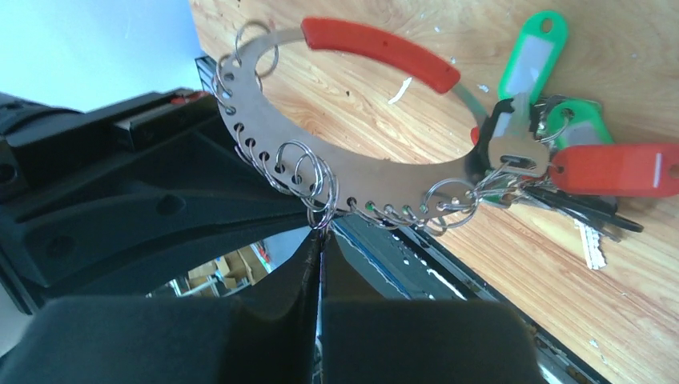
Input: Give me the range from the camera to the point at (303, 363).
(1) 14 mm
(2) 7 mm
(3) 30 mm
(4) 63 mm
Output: 4
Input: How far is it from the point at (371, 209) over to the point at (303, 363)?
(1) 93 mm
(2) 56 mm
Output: 1
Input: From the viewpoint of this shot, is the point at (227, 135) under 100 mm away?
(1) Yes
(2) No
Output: 2
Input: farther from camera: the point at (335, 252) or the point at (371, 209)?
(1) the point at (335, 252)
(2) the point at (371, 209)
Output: 2
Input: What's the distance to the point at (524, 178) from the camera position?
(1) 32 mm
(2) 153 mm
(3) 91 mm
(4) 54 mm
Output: 2
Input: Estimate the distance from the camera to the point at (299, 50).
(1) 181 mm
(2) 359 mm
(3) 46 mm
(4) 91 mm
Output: 2
